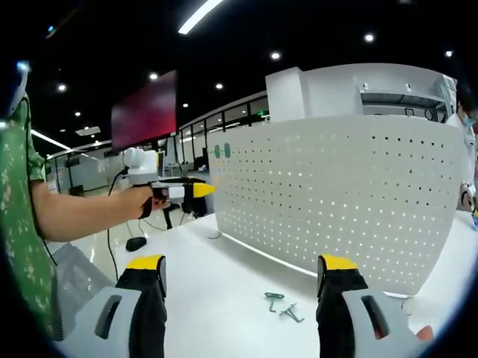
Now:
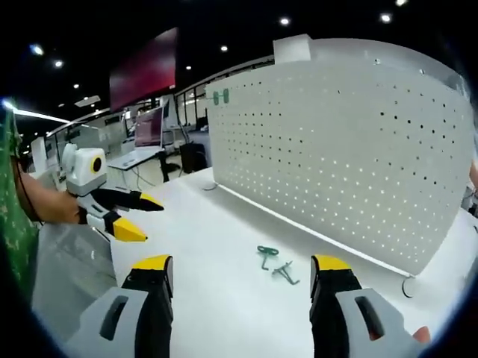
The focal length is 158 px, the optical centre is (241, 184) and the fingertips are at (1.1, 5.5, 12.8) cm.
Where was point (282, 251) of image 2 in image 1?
[287, 295]
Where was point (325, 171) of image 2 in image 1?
[324, 212]
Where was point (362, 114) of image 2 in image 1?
[356, 157]
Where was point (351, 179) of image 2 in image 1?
[349, 217]
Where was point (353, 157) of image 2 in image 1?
[349, 197]
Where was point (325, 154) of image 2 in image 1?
[323, 197]
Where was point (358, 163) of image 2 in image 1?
[354, 202]
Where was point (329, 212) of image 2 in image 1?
[330, 249]
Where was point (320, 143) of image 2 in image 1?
[318, 186]
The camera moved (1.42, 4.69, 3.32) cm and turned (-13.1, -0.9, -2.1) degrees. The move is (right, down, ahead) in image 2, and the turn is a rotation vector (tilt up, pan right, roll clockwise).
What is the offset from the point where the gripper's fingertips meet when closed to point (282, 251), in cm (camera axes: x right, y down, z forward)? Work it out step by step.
Match in image 1: (287, 295)
Lens distortion: too large to triangulate
Estimated depth ~ 29.7 cm
Right of the camera ~ 8.4 cm
Down from the camera ~ 13.8 cm
From the fingertips = (right, down, depth) - fingertips = (8.4, 13.8, 29.7) - (1.1, 5.5, 12.8) = (7.3, 8.3, 16.9) cm
Would the fingertips close on that exact spot? no
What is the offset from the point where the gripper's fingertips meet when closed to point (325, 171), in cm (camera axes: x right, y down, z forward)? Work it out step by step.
Match in image 1: (324, 212)
Lens distortion: too large to triangulate
Estimated depth ~ 26.9 cm
Right of the camera ~ 15.8 cm
Down from the camera ~ -2.5 cm
From the fingertips = (right, down, depth) - fingertips = (15.8, -2.5, 26.9) - (1.1, 5.5, 12.8) = (14.7, -8.0, 14.1) cm
Would the fingertips close on that exact spot? no
